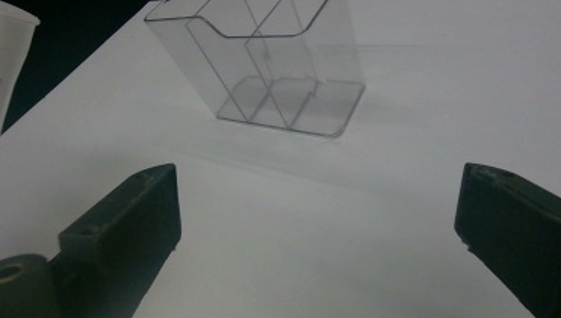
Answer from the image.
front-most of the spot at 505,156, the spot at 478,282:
spot at 478,282
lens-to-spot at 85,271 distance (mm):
62
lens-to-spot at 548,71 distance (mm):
202
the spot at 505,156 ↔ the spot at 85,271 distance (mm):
202
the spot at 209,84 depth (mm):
256
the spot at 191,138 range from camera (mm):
297
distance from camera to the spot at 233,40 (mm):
199
